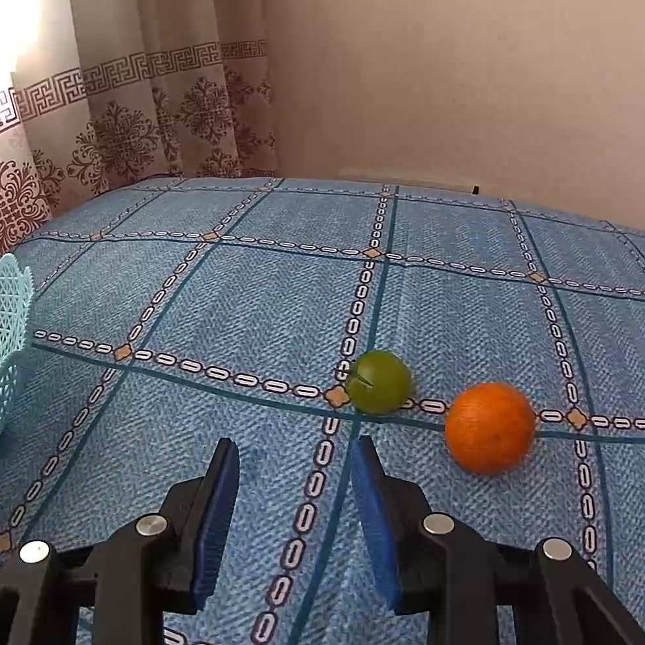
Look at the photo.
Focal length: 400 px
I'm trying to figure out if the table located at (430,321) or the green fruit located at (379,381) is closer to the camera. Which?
the green fruit
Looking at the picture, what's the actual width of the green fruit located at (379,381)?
around 0.030 m
